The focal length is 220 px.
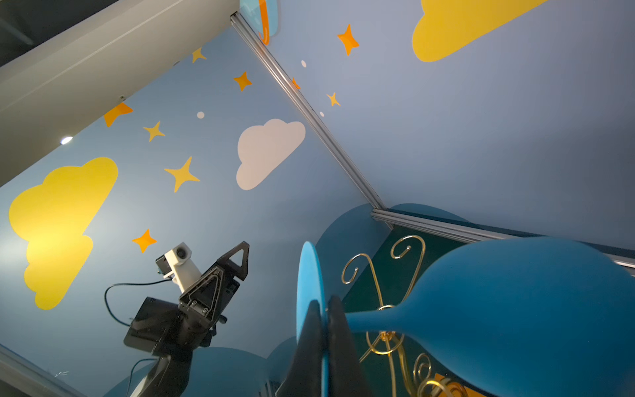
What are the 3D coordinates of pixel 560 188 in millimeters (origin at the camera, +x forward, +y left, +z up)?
(396, -428, -10)

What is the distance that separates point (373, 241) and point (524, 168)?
0.619 m

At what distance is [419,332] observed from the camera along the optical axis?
0.113 m

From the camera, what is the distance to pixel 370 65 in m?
0.508

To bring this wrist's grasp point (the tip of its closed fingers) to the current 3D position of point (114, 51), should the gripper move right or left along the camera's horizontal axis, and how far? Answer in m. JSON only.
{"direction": "left", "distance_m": 0.489}

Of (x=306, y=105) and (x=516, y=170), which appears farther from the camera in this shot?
(x=306, y=105)

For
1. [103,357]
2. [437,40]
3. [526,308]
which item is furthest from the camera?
[103,357]

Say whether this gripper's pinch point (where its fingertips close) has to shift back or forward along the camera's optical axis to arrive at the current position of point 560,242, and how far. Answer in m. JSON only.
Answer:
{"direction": "forward", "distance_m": 0.030}

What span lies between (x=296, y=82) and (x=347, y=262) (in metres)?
0.671

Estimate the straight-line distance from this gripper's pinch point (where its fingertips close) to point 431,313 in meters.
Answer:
0.064

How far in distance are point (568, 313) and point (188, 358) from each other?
0.518 meters

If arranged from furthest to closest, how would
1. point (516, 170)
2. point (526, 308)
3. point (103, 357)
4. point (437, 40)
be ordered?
point (103, 357) > point (516, 170) > point (437, 40) > point (526, 308)

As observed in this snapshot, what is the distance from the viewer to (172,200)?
27.65 inches

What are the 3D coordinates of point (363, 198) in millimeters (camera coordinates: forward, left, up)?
(960, -188, -65)

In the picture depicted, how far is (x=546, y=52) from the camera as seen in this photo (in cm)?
28.9

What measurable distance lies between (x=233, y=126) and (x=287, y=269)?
0.523 m

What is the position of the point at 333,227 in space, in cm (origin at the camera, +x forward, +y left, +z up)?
(90.4, -5.5, -17.0)

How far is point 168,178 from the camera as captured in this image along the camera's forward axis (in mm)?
698

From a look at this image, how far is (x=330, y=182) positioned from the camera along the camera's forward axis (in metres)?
0.904

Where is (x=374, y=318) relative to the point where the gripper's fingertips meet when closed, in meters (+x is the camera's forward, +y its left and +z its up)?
(0.015, -0.028, -0.012)

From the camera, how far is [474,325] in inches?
4.34

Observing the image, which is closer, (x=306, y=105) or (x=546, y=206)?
(x=546, y=206)

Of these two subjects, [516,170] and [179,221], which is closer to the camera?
[516,170]

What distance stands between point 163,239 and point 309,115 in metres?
0.623

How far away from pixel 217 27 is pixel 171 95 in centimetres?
25.7

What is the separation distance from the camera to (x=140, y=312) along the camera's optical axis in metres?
0.379

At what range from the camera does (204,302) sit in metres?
0.370
